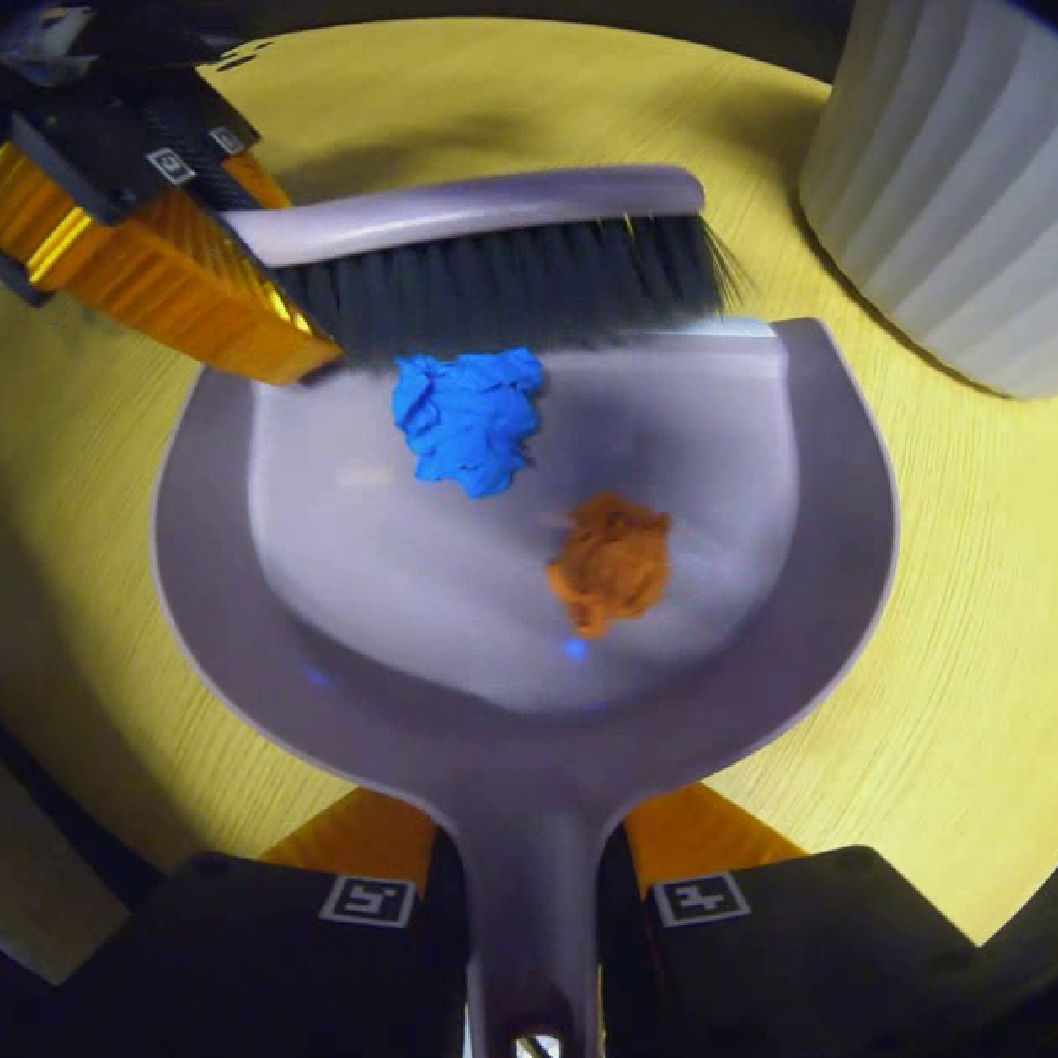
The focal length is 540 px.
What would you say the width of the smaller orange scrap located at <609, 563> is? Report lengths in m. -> Roughly 0.033 m.
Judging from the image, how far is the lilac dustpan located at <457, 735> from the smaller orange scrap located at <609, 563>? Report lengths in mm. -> Roughly 70 mm.
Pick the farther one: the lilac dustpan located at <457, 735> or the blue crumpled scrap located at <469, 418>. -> The blue crumpled scrap.
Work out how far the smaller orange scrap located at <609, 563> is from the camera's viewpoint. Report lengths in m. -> Roughly 0.154 m.
